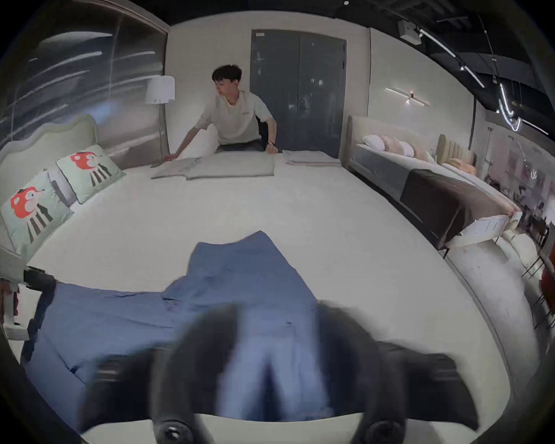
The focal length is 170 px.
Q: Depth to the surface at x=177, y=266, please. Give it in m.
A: 0.274 meters.
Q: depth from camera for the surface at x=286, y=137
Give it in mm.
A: 2500 millimeters.
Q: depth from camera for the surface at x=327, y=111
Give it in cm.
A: 229.2 centimeters.
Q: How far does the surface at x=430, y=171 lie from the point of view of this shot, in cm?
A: 122.5 centimeters.
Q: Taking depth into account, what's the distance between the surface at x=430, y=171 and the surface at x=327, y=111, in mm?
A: 1777 millimeters.
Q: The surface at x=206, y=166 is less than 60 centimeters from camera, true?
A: No.
